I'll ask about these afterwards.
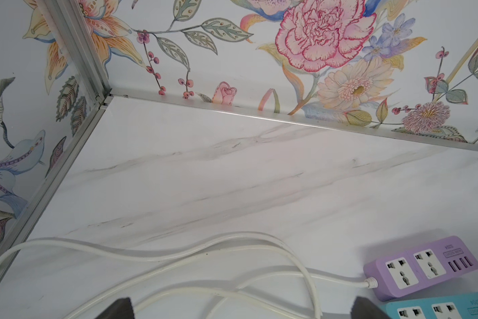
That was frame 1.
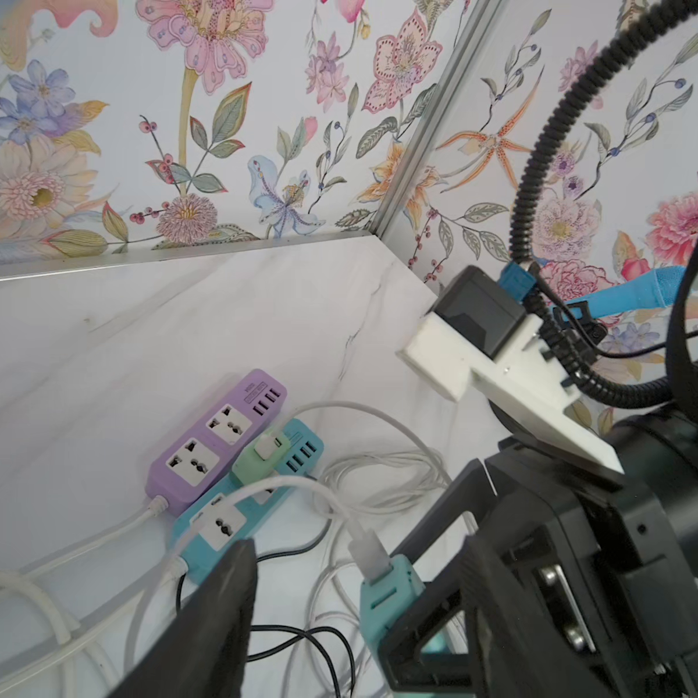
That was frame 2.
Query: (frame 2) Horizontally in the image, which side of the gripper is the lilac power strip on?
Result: left
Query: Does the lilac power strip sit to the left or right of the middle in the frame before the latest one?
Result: right
